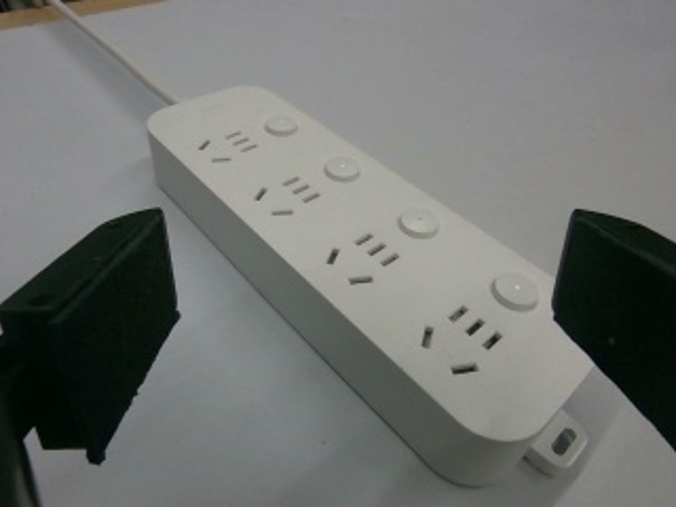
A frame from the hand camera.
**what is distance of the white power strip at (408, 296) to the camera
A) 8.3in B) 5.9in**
B

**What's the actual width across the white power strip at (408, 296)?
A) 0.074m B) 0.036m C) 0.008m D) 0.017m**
A

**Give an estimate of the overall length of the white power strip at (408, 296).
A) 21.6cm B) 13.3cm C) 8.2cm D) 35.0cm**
A

